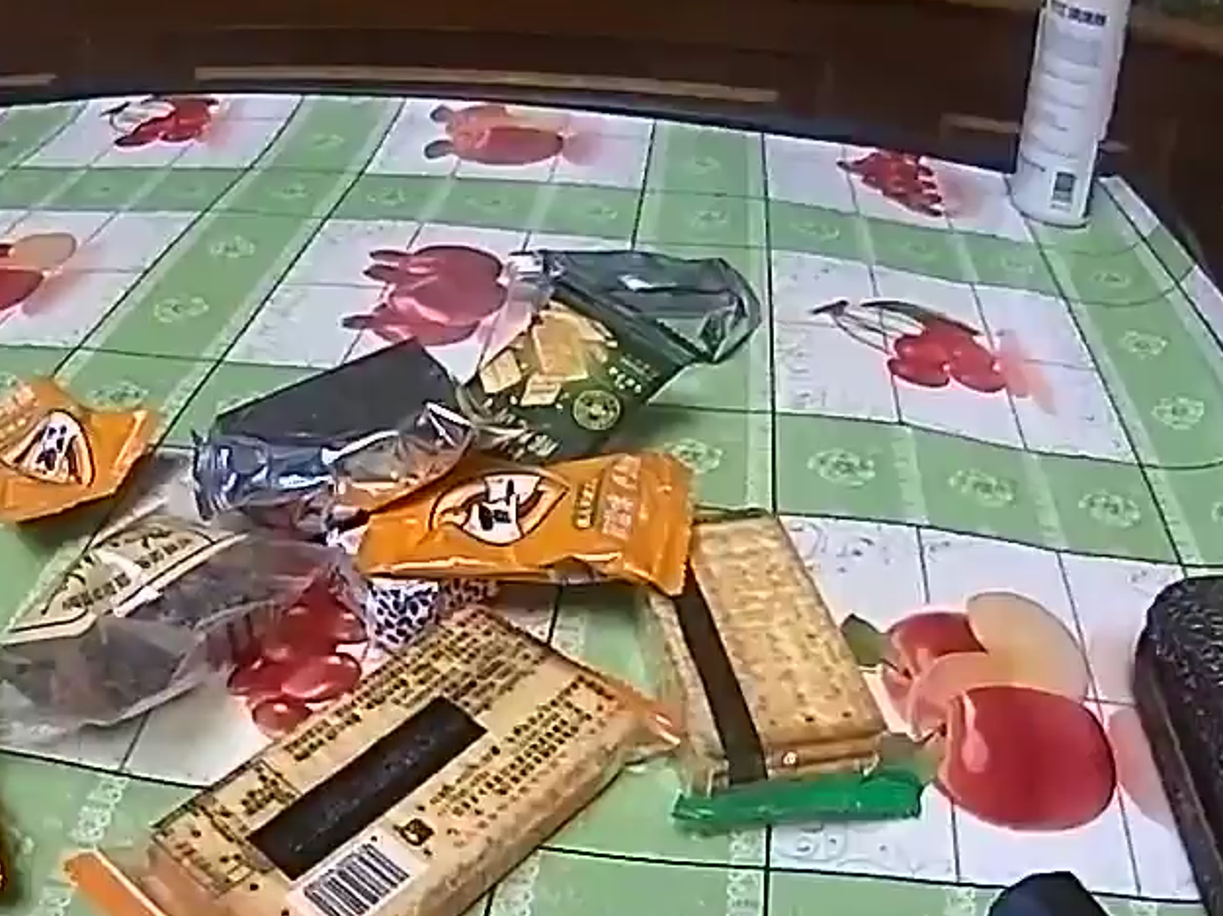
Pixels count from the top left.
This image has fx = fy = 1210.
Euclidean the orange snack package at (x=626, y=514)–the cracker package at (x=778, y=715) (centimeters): 7.1
